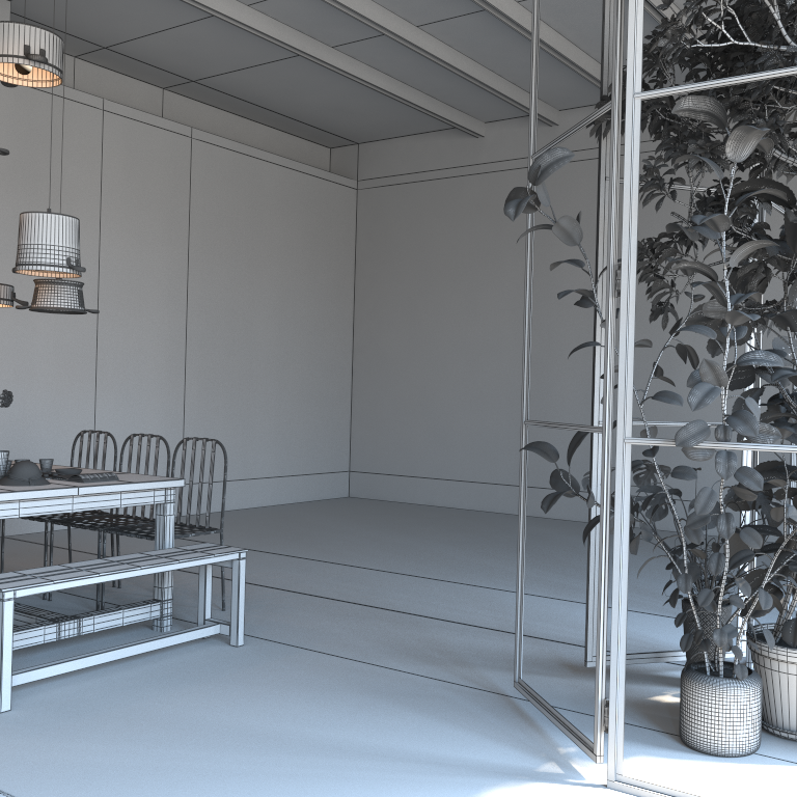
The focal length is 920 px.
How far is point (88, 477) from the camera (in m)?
4.585
